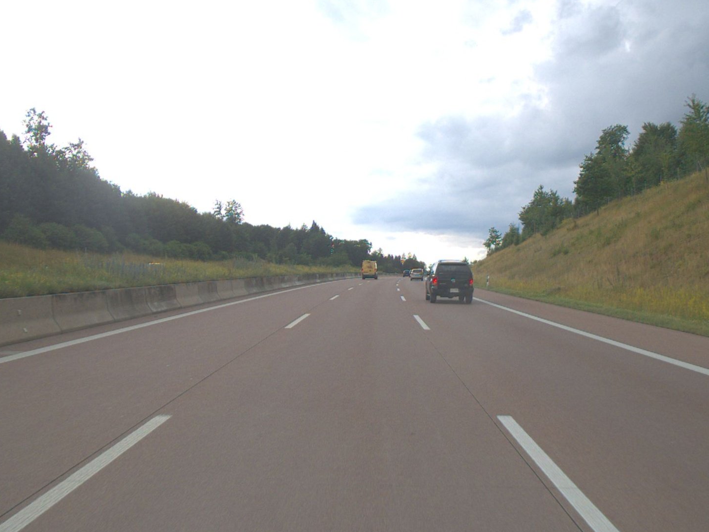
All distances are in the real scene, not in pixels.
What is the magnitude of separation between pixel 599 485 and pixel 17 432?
16.5ft

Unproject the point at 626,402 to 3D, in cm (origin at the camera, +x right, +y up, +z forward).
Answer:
(313, -150, 908)

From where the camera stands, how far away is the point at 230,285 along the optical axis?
1488 inches

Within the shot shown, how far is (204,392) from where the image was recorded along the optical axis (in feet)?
31.4

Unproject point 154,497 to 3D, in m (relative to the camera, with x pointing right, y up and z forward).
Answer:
(-1.31, -1.44, 5.24)

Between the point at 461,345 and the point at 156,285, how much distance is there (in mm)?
13245

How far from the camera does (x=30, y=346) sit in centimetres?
1463

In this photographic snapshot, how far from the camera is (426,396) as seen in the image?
931 centimetres

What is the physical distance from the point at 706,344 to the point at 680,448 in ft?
34.6

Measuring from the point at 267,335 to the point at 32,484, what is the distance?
11.9m

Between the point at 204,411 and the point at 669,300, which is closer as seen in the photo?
the point at 204,411

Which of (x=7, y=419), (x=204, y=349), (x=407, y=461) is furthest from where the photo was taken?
(x=204, y=349)

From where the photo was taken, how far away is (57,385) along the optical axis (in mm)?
10097

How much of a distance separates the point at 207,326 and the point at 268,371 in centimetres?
871

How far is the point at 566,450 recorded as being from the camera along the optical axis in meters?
6.63

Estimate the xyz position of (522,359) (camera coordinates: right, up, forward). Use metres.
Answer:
(2.84, -1.51, 13.36)

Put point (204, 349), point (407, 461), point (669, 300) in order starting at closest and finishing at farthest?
point (407, 461)
point (204, 349)
point (669, 300)

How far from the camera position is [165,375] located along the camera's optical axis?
11029 mm

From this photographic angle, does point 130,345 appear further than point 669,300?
No

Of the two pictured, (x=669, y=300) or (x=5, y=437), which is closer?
(x=5, y=437)

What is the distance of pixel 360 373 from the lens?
11379mm

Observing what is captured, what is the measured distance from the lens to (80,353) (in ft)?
44.8

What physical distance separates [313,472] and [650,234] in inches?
1981
